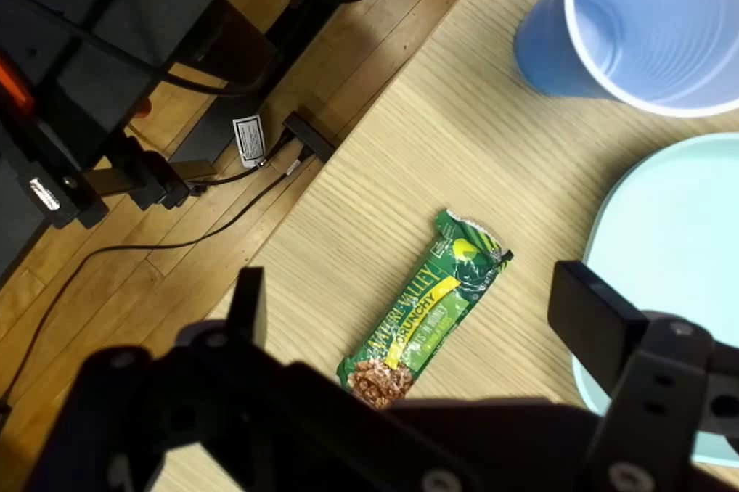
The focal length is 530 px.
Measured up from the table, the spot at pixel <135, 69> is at 3.3cm.
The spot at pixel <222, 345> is 22.6cm above the table.
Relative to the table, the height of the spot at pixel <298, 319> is 0.0cm.
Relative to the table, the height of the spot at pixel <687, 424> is 25.0cm.
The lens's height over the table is 32.7cm.
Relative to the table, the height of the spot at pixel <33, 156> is 7.4cm.
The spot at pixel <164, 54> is 3.2cm above the table.
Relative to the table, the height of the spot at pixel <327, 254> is 0.0cm.
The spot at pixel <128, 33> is 3.3cm above the table.
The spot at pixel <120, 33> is 3.3cm above the table.
